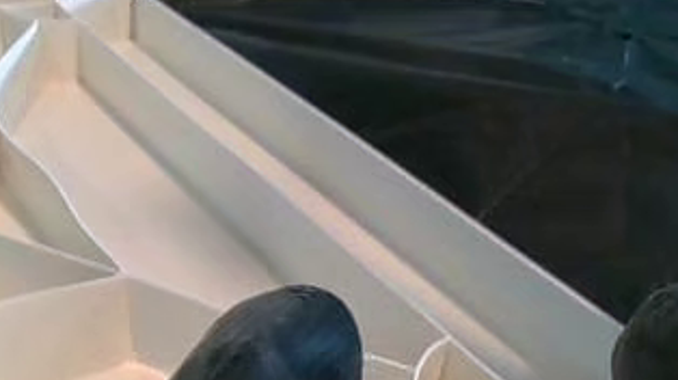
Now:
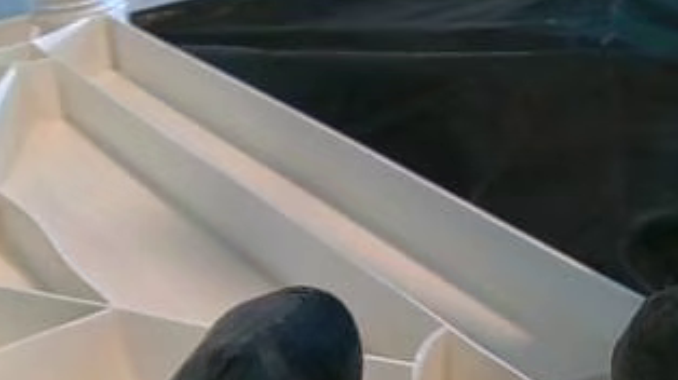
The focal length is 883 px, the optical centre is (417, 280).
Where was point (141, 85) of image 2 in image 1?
[161, 61]
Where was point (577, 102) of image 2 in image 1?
[584, 142]
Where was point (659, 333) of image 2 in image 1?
on the gripper
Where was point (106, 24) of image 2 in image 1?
out of view
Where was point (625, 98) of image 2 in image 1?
[630, 144]
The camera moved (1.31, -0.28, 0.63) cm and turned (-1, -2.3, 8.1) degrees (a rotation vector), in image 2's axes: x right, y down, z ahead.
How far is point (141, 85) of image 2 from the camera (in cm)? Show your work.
Match in image 1: (161, 61)
Lens distortion: small
Corrected for the turn = (161, 61) rotated by (1, 2.3, -8.1) degrees = (169, 83)
Disparity in x = 169 - 141 = 28 px
Pixels from centre = 169 - 417 = -248 px
Depth = (focal length * move right - pixels from centre * move ahead) / disparity = (883 * 1.31 - (-248) * 0.63) / 28 = (1156.73 - (-156.24)) / 28 = 1312.97 / 28 = 46.9 cm
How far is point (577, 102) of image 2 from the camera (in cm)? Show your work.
Match in image 1: (584, 142)
Lens distortion: small
Corrected for the turn = (584, 142) rotated by (1, 2.3, -8.1) degrees = (599, 100)
Disparity in x = 599 - 577 = 22 px
Pixels from centre = 599 - 417 = 182 px
Depth = (focal length * move right - pixels from centre * move ahead) / disparity = (883 * 1.31 - 182 * 0.63) / 22 = (1156.73 - 114.66) / 22 = 1042.07 / 22 = 47.4 cm
